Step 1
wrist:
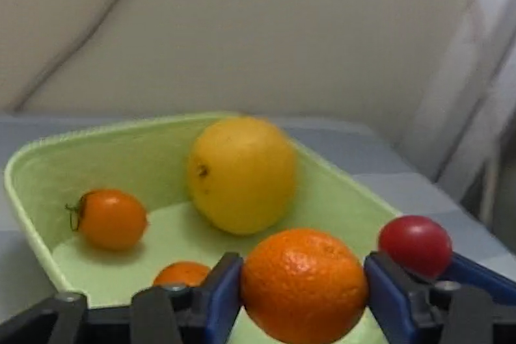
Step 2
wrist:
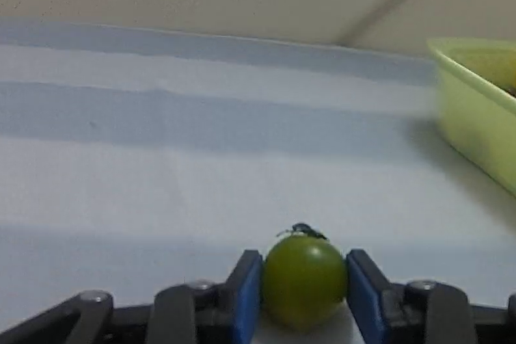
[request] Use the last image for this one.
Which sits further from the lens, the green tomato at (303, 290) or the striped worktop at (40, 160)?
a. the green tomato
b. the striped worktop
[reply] b.
